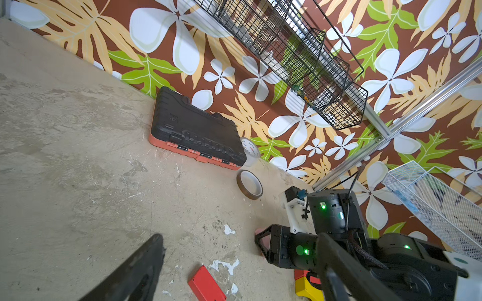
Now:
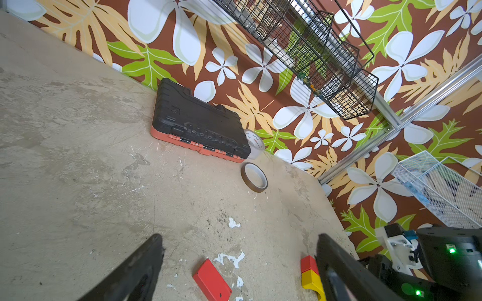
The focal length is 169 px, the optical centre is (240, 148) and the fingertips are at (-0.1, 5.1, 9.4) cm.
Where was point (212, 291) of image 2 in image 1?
[207, 297]
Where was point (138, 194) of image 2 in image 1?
[136, 200]
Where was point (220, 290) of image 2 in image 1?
[214, 297]
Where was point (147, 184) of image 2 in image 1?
[144, 191]
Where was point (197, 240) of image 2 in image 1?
[193, 247]
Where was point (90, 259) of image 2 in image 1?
[87, 265]
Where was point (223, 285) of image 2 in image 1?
[218, 291]
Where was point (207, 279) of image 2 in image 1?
[202, 285]
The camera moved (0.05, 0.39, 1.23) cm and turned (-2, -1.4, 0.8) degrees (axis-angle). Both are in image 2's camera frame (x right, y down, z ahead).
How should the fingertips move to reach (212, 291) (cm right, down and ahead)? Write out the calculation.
Match in image 1: (207, 297)
Lens distortion: small
With the camera's turn undone = (207, 297) rotated by (2, 1.4, -0.8) degrees = (214, 287)
Shift in y = 287 - 291 = -4 px, too small to triangulate
Estimated depth ~ 24.7 cm
Right of the camera ~ -4.0 cm
Down from the camera ~ 19.5 cm
From the fingertips = (right, down, depth) - fingertips = (-4.0, 19.5, 24.7) - (-0.1, 5.1, 9.4) = (-3.9, 14.4, 15.3) cm
Between the fingers? no
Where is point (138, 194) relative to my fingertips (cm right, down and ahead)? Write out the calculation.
Match in image 1: (136, 200)
Lens distortion: small
With the camera's turn undone = (136, 200) rotated by (2, 1.4, -0.8) degrees = (143, 194)
Shift in x = 143 - 138 = 5 px, too small to triangulate
Estimated depth ~ 28.5 cm
Right of the camera ~ -17.0 cm
Down from the camera ~ 7.2 cm
From the fingertips = (right, down, depth) - fingertips = (-17.0, 7.2, 28.5) - (-0.1, 5.1, 9.4) = (-16.9, 2.1, 19.1) cm
Between the fingers? no
